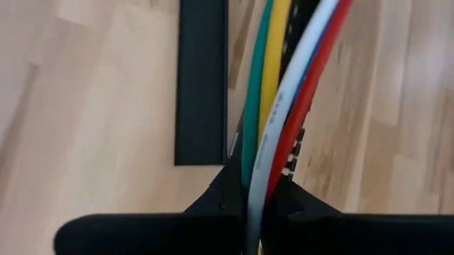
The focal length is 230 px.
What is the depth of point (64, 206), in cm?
19.7
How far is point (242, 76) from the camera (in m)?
0.250
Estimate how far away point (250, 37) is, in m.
0.256
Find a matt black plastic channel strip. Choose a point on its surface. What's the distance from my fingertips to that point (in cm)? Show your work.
Where the fingertips would meet: pixel (250, 169), depth ≈ 11.0 cm
Matt black plastic channel strip: pixel (201, 128), depth ≈ 23.4 cm
Ahead = object depth - fingertip depth = 23.4 - 11.0 = 12.4 cm
Right of the fingertips ≈ -3.8 cm
Down from the fingertips ≈ -2.0 cm
Distance = √(ahead² + right² + down²) = √(12.4² + (-3.8)² + (-2.0)²) = 13.1 cm
